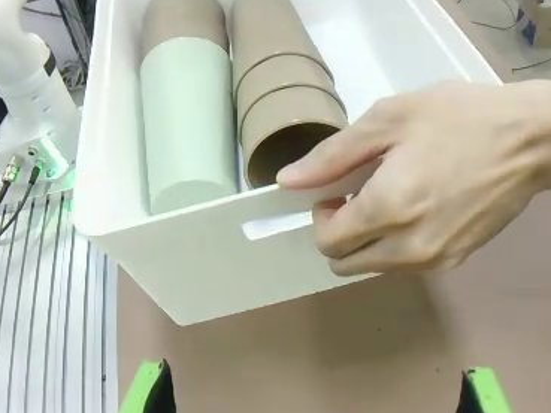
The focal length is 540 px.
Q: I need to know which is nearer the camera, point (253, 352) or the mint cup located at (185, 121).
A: the mint cup located at (185, 121)
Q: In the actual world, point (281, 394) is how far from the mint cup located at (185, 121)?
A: about 27.6 centimeters
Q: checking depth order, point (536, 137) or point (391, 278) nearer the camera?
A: point (536, 137)
